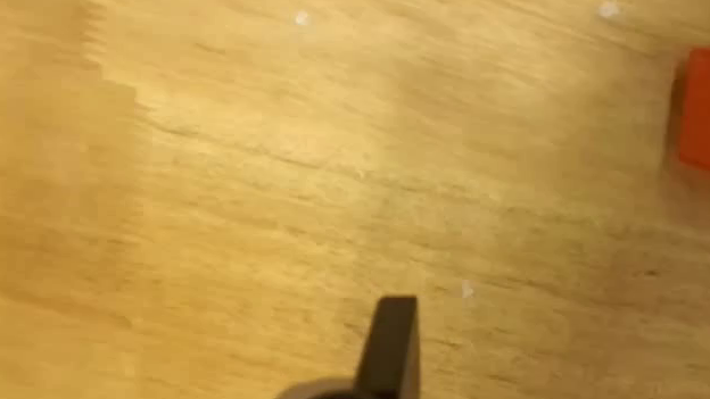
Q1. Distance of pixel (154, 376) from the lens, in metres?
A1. Maybe 0.278 m.

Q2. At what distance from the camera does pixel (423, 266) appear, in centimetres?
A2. The depth is 24.7 cm.

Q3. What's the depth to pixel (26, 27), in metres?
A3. It's roughly 0.262 m from the lens.

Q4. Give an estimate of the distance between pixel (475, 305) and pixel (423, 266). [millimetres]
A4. Just about 19 mm.

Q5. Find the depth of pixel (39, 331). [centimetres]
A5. 28.5 cm from the camera.

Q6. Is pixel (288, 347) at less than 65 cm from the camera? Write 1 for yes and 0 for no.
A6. 1

